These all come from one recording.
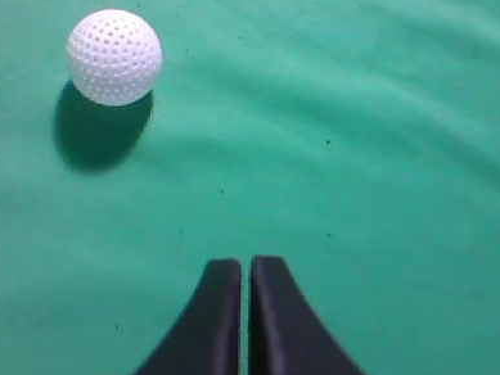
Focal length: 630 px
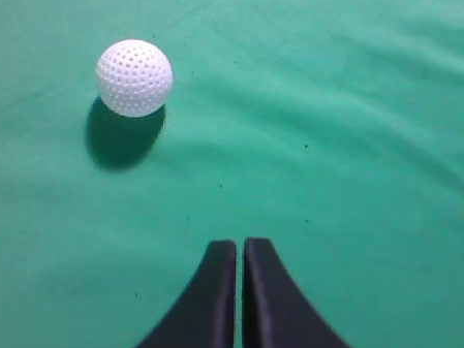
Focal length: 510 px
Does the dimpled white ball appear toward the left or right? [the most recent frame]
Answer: left
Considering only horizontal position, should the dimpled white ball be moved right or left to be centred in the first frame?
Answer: right
